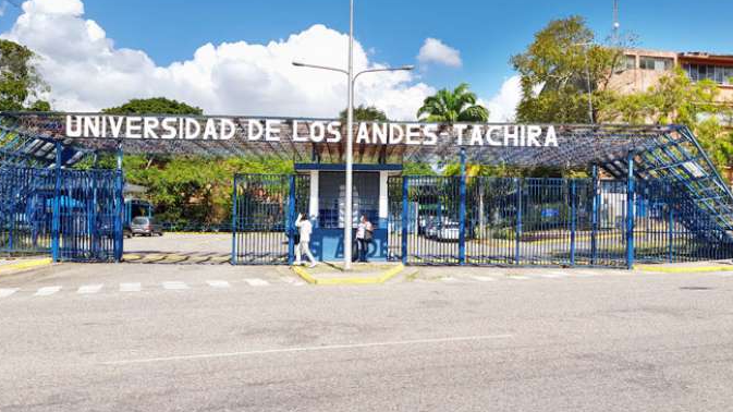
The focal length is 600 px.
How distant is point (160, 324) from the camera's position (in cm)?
900

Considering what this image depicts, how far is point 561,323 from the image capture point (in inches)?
354

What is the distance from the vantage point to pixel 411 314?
9921 millimetres

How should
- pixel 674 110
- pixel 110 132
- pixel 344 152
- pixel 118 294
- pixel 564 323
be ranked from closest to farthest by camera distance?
pixel 564 323 → pixel 118 294 → pixel 110 132 → pixel 344 152 → pixel 674 110

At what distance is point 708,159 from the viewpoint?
1908 centimetres

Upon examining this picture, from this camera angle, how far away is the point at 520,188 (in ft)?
66.8

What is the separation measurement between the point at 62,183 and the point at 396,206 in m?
11.2

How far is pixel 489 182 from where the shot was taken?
20.3m

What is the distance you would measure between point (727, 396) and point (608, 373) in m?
1.08

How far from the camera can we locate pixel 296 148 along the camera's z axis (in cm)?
2128

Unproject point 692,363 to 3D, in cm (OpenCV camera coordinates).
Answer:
(355, 171, 652)

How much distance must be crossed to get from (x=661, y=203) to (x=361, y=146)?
1096 cm

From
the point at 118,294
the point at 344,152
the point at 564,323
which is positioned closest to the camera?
the point at 564,323

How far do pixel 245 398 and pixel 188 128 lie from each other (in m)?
13.7

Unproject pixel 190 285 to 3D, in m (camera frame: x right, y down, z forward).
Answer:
(-4.22, 1.89, 14.48)

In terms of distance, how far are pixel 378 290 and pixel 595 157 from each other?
12278mm

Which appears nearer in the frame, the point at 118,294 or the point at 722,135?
the point at 118,294

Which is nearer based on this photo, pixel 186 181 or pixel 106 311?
pixel 106 311

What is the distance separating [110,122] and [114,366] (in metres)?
13.1

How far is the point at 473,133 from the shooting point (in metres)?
18.2

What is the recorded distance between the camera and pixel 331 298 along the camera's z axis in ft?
39.6

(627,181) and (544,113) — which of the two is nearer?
(627,181)

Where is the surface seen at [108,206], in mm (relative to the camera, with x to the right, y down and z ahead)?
(-8673, 21, 20410)
